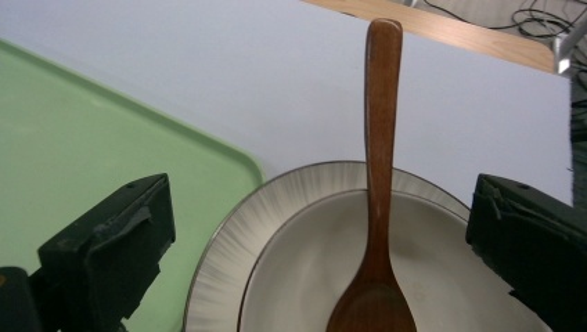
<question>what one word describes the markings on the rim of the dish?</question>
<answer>streaky</answer>
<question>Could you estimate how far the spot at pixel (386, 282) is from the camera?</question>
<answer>~13.1cm.</answer>
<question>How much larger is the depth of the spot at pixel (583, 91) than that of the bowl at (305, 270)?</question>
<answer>~107.2cm.</answer>
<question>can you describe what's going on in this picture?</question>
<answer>a gripper with two dark fingers is over a table with a pale, wide-rimmed bowl holding a reddish-brown wooden spoon. a light green tray sits to the left on a white surface, and some black cables are visible in the top right corner.</answer>
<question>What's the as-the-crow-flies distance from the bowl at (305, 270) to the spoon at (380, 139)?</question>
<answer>~7.7cm.</answer>
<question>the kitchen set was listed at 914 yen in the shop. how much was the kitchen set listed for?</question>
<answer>914 yen</answer>
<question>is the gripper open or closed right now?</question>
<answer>it's open</answer>
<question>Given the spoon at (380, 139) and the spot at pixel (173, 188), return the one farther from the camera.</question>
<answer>The spot at pixel (173, 188).</answer>
